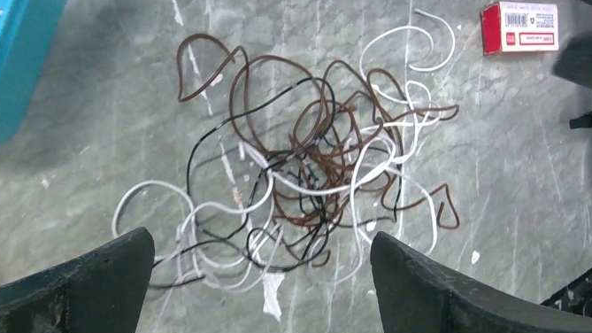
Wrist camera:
Prompt: Tell me the width of the small red-and-white box in the real world.
Response: 3.7cm

Prompt: What depth would a depth sensor at the camera report for the small red-and-white box?
Response: 29.7cm

